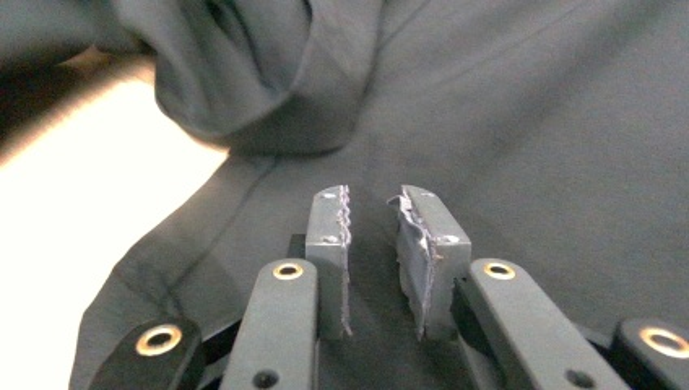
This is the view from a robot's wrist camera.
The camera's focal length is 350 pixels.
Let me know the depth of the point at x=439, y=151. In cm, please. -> 14.4
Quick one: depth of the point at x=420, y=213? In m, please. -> 0.086
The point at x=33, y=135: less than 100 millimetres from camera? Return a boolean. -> False
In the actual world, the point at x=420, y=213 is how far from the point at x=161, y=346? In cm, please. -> 5.9
